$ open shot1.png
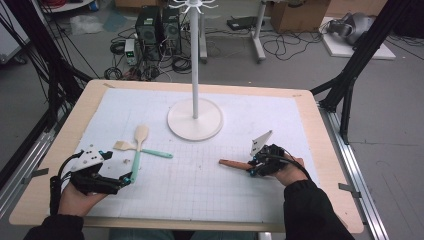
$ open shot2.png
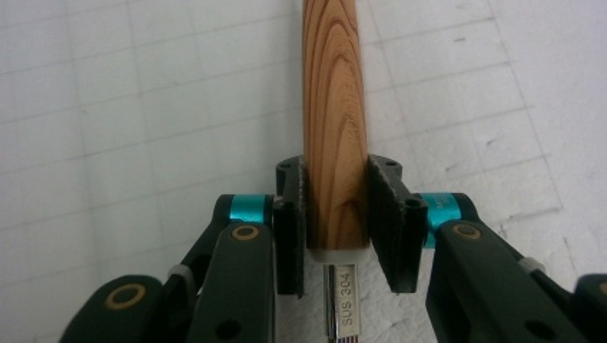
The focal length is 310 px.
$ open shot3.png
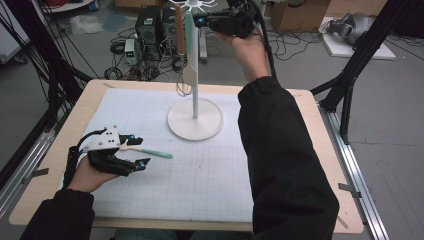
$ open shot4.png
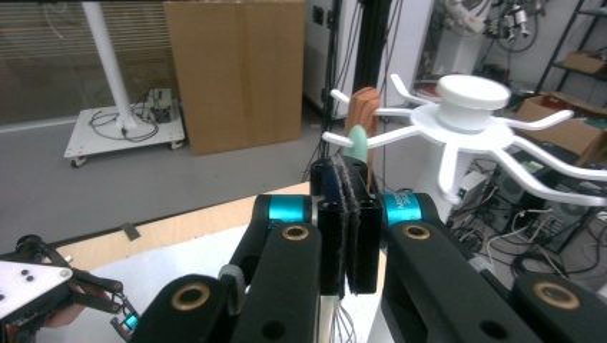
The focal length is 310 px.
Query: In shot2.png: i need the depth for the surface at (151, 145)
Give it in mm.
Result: 115 millimeters
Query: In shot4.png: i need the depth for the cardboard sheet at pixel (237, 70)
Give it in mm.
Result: 1789 millimeters
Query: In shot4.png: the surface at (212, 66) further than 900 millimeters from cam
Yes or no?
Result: yes
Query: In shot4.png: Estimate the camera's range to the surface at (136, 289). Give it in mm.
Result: 516 millimeters
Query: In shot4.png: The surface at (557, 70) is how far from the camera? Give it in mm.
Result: 2688 millimeters
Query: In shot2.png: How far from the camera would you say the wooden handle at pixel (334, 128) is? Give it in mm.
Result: 86 millimeters
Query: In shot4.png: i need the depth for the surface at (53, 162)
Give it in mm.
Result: 1865 millimeters
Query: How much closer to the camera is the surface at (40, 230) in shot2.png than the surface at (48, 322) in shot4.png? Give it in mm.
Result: 211 millimeters
